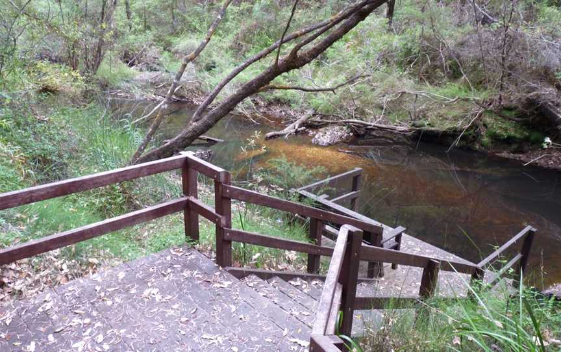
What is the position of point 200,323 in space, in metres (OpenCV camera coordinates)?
(-0.60, 1.11, 3.14)

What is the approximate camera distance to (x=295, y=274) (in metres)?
4.58

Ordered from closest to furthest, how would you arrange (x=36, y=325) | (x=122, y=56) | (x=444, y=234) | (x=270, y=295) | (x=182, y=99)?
(x=36, y=325), (x=270, y=295), (x=444, y=234), (x=122, y=56), (x=182, y=99)

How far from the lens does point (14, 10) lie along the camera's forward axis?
716 cm

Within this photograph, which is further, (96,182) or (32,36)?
(32,36)

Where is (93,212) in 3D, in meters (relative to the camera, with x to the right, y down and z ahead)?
(-2.68, 0.52, 5.97)

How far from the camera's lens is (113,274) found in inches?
146

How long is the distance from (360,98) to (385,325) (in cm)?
1424

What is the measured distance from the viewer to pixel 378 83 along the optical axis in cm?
1587

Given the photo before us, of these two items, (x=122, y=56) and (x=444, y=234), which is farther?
(x=122, y=56)

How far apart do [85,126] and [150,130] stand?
6.70ft

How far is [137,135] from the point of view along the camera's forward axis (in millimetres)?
8672

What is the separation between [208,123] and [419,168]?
30.0ft

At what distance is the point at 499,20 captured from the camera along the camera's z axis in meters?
13.8

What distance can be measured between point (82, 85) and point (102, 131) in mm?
2481

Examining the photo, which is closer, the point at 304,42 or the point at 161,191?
the point at 304,42

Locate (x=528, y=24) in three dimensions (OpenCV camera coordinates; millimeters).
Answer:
(8079, -4945, 13609)

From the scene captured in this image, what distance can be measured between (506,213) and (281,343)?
962cm

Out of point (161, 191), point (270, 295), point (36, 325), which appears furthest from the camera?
point (161, 191)

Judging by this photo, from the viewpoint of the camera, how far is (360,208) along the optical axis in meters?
10.6

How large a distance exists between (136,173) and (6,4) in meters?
5.97

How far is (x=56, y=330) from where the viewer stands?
296 centimetres

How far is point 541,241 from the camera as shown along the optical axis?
30.4ft
